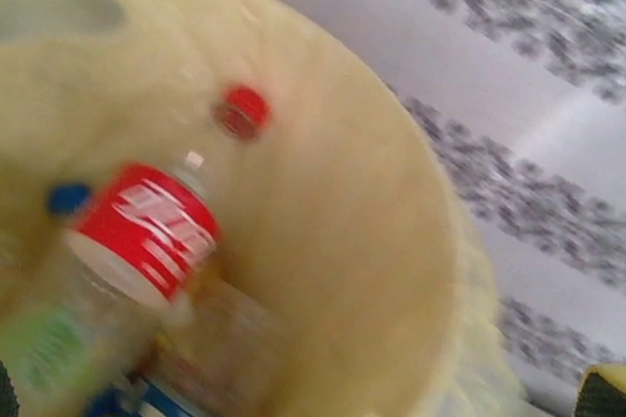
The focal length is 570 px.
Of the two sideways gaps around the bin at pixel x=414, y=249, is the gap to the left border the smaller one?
No.
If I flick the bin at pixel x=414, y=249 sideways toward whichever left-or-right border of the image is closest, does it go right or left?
Right.
